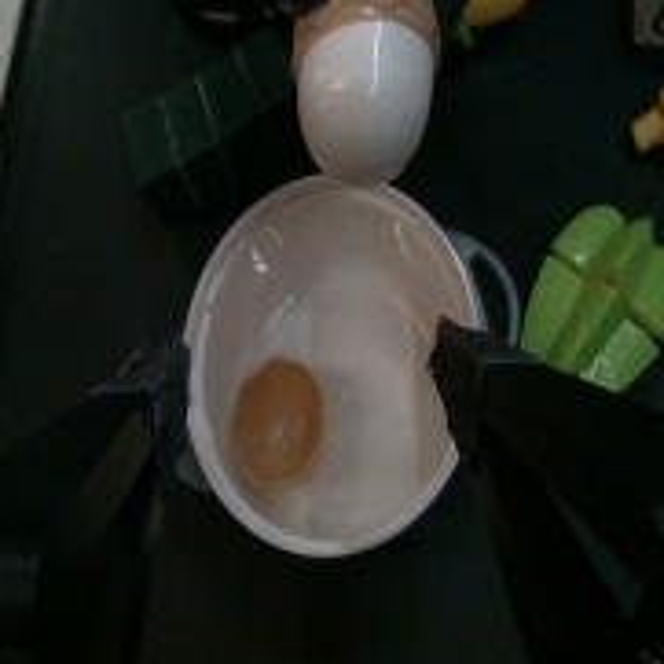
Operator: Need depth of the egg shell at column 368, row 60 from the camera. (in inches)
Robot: 5.7
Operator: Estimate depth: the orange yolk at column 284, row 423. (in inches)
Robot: 9.0
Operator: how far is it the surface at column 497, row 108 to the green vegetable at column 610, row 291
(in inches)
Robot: 4.5
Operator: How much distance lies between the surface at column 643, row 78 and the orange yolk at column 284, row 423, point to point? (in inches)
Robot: 9.1
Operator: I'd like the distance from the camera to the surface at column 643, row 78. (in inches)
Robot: 12.0
